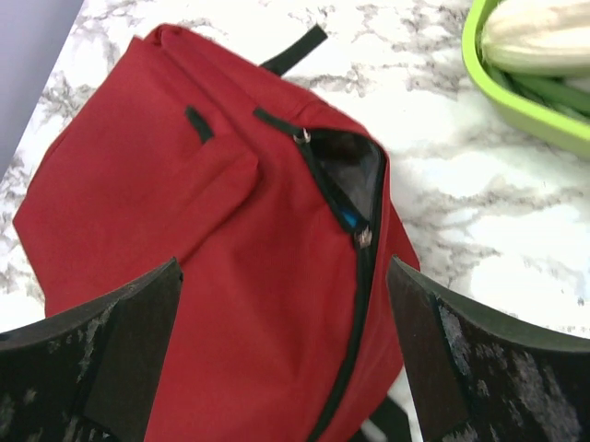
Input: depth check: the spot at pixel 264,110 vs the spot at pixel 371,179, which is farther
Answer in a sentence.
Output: The spot at pixel 264,110 sits farther back.
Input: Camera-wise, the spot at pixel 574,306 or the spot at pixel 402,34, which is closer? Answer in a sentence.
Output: The spot at pixel 574,306 is the nearer one.
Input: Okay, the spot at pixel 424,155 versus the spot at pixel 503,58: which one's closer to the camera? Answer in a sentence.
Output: The spot at pixel 503,58 is the nearer one.
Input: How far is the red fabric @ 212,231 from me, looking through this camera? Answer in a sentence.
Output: The camera is 10.4 inches from the red fabric @ 212,231.
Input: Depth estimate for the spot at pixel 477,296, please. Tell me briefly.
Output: Looks like 11.4 inches.
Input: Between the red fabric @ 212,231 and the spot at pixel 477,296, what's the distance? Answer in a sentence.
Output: They're about 8.5 inches apart.
